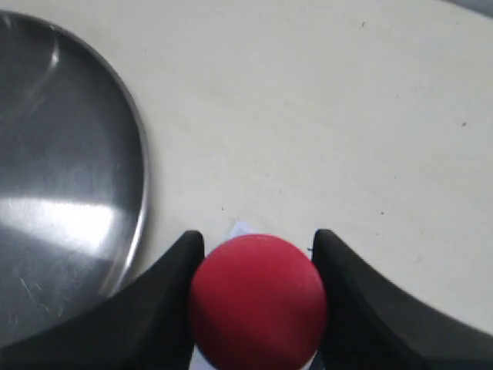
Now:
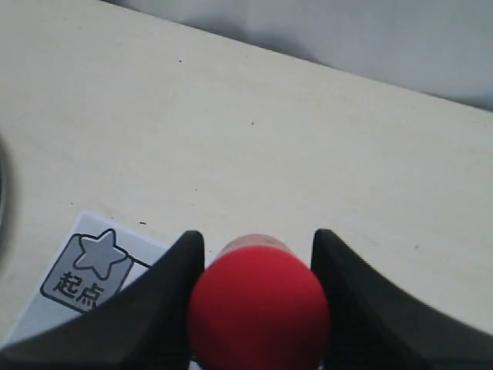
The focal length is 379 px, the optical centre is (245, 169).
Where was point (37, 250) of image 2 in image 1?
hidden
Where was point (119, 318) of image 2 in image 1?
on the gripper
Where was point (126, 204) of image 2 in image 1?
[290, 220]
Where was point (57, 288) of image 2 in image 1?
hidden
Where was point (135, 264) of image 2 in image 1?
hidden
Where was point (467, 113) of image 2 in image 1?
out of view
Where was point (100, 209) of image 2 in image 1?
[256, 221]
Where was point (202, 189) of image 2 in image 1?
[392, 212]
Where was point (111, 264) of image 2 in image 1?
hidden
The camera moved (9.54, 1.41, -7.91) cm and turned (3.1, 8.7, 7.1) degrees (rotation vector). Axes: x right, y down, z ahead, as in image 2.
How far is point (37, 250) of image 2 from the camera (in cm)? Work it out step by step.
Same point in image 1: hidden, so can't triangulate
Estimated depth ≈ 29.8 cm
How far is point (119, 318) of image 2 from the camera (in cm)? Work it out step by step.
Same point in image 1: it moves with the camera, so can't triangulate
Estimated depth ≈ 6.8 cm
